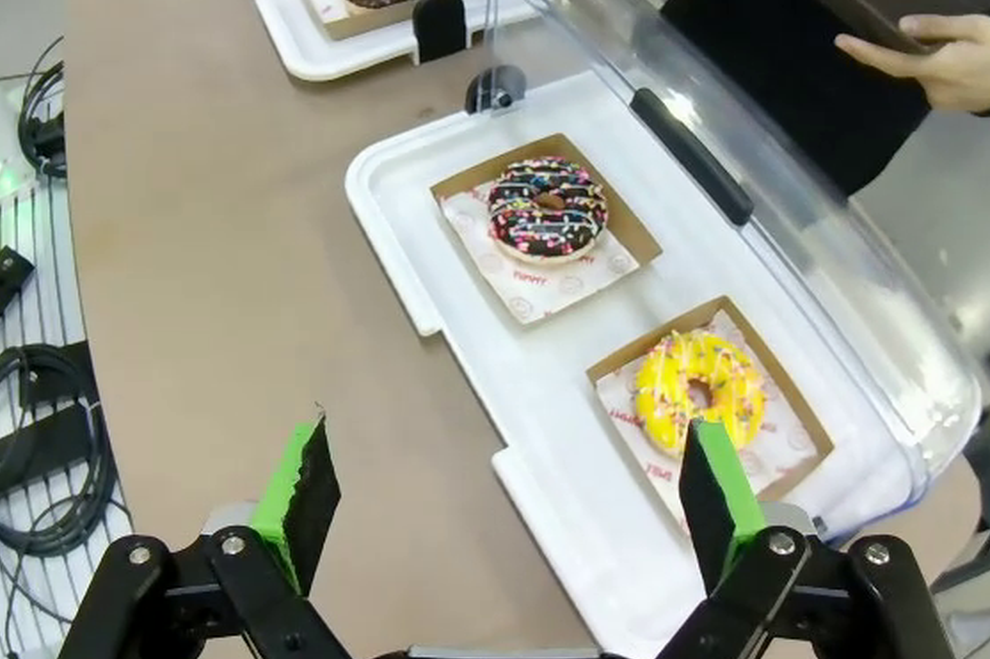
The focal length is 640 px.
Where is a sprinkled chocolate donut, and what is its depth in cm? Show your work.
Position in the image: (548, 208)
Edges: (489, 210), (606, 210)
Size in pixels = 606 - 489 = 117 px
Physical size ≈ 9.0 cm
Distance = focal length · physical size / size in pixels = 640 · 9.0 / 117 = 49.2 cm
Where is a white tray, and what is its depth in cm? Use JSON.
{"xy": [610, 542], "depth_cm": 38.9}
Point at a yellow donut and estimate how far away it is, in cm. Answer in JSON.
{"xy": [697, 359], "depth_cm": 42.7}
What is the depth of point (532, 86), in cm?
56.8
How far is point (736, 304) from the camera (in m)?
0.455
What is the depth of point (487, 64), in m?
0.513
